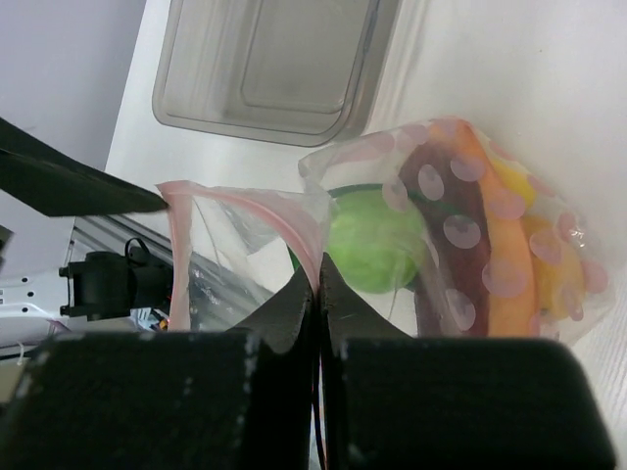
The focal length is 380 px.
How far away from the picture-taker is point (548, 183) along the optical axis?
34.0cm

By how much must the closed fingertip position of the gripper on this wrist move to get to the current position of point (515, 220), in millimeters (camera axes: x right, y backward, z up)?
(161, -157, 30)

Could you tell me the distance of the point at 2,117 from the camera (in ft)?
2.029

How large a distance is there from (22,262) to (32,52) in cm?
37.7

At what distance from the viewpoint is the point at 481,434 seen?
0.030m

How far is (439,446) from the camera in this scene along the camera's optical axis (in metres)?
0.029

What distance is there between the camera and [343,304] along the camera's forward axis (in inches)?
3.94

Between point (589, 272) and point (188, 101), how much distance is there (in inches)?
22.60

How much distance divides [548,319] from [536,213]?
0.086 m

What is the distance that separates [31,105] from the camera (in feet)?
2.112

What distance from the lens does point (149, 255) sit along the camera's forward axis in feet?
1.997

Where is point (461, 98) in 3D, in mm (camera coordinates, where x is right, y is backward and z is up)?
(146, -385, 141)

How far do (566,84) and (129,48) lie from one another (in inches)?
29.20

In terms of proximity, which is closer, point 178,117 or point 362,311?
point 362,311

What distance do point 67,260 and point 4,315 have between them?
38.2cm

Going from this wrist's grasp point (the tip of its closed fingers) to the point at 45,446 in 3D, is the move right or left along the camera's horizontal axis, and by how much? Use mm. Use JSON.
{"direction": "left", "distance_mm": 20}

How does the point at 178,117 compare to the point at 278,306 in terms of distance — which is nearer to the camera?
the point at 278,306

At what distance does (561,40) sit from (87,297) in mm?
583

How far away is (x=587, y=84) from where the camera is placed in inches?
12.97

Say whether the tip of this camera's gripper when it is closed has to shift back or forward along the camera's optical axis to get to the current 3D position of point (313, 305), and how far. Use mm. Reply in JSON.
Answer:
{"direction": "back", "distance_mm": 45}

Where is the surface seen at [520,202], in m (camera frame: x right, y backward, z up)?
(0.168, -0.315, 0.029)

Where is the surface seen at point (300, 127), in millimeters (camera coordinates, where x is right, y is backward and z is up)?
(-22, -484, 138)

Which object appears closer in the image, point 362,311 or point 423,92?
point 362,311

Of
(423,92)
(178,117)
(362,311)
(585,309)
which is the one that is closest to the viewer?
(362,311)

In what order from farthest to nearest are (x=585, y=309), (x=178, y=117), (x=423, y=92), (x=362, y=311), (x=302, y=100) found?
1. (x=178, y=117)
2. (x=302, y=100)
3. (x=423, y=92)
4. (x=585, y=309)
5. (x=362, y=311)

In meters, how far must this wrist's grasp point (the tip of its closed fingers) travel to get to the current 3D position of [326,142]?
0.339

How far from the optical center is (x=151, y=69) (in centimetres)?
66.7
